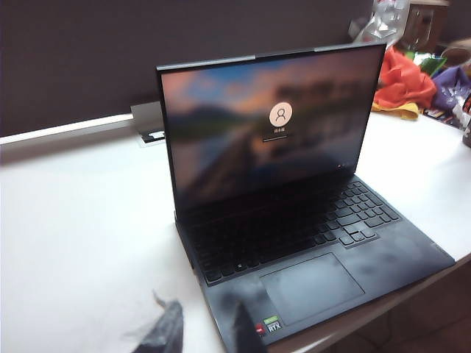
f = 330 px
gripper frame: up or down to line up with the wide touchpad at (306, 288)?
down
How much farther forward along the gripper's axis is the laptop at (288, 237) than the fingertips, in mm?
346
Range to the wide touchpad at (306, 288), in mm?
446
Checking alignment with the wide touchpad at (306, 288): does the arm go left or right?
right
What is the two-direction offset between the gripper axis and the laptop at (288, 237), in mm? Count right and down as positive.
(+79, +254)
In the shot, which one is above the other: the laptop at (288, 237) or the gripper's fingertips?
the laptop at (288, 237)
